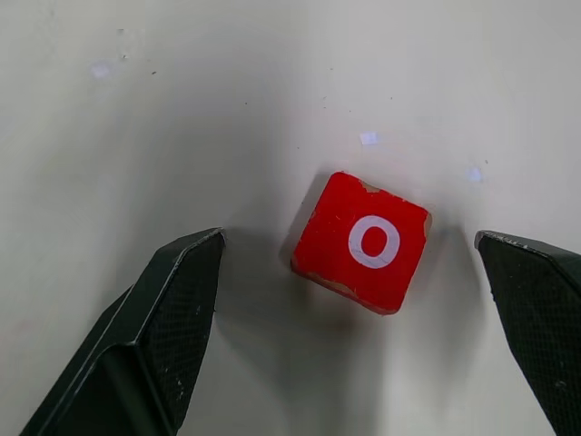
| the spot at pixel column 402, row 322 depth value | 0.111 metres |
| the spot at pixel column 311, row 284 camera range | 0.112 metres |
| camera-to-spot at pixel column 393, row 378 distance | 0.106 metres |
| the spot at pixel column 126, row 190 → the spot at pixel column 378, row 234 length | 0.080 metres |
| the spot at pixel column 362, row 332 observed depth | 0.109 metres |
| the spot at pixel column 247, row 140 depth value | 0.124 metres |
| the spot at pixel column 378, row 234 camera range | 0.101 metres |
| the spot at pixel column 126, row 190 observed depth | 0.115 metres |
